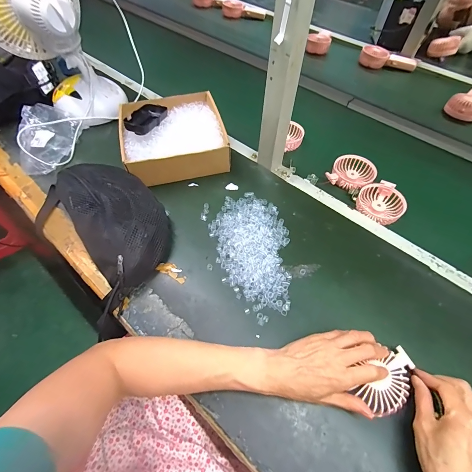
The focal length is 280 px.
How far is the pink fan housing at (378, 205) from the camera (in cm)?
56.2
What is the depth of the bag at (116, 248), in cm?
48.1
